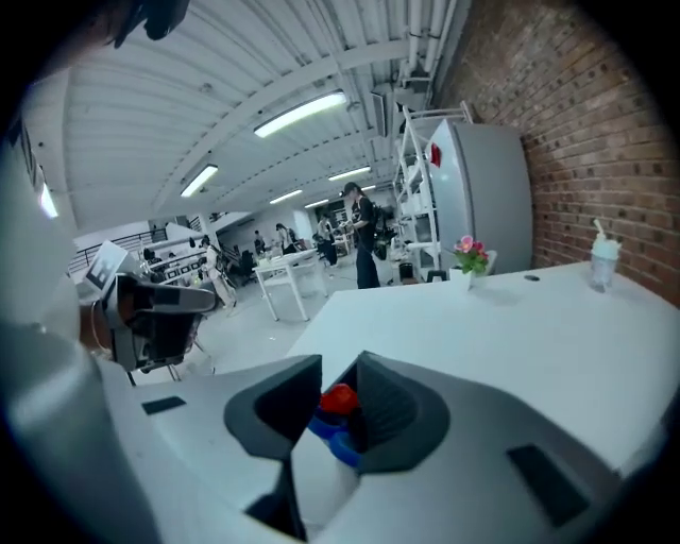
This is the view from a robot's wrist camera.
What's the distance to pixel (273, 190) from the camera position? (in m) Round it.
About 4.2 m
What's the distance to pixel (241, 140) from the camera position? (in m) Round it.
About 2.0 m
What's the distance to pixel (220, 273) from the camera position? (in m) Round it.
About 2.6 m
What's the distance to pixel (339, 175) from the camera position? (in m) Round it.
About 3.9 m
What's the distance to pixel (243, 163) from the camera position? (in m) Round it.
About 2.7 m
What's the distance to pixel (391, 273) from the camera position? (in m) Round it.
About 2.9 m
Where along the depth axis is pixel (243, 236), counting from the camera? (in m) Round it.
About 4.6 m
